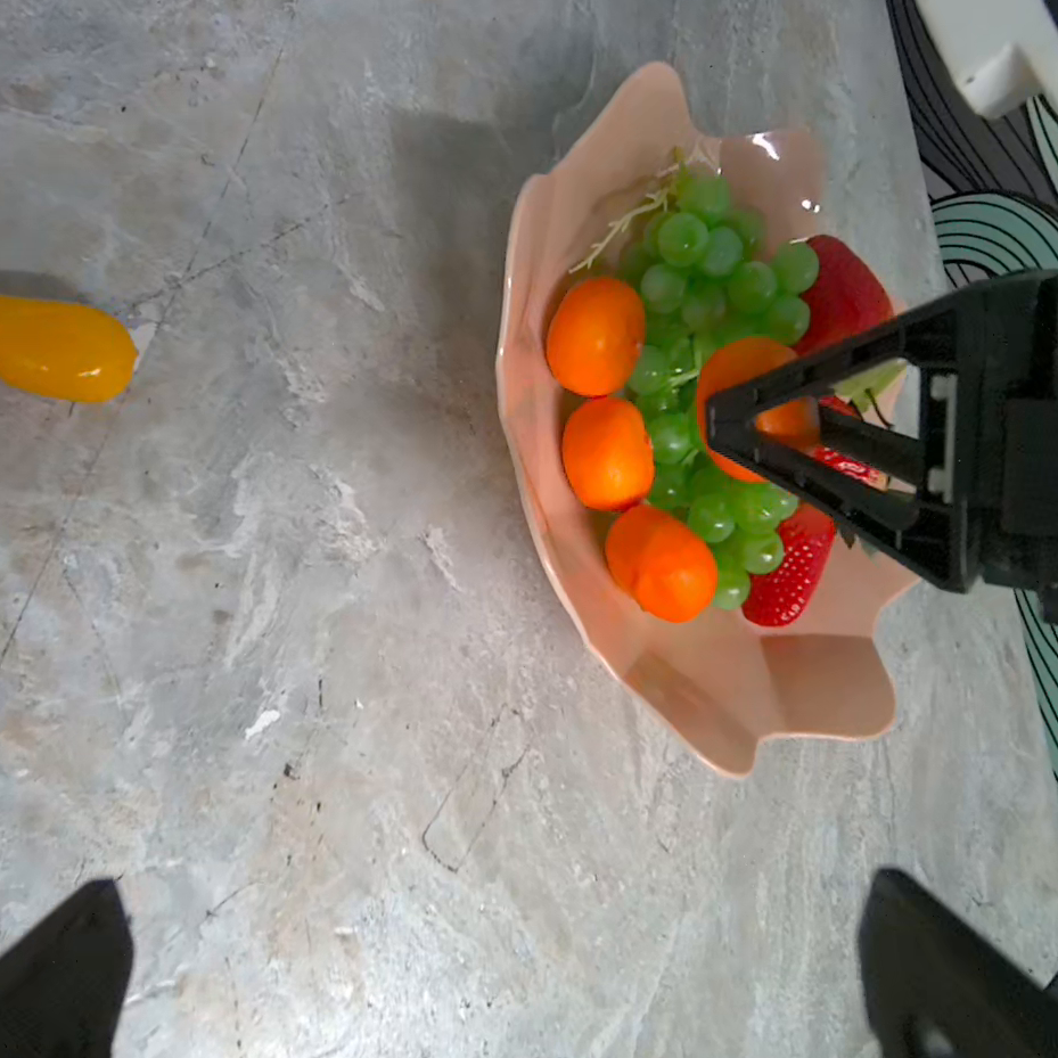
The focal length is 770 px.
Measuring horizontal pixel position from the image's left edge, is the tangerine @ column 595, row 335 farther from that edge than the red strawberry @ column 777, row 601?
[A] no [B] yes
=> [A] no
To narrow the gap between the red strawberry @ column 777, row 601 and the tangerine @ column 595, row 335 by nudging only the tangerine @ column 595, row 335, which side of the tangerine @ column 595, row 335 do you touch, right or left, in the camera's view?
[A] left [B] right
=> [A] left
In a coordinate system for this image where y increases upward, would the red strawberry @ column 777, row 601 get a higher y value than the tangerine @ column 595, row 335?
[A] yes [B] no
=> [B] no
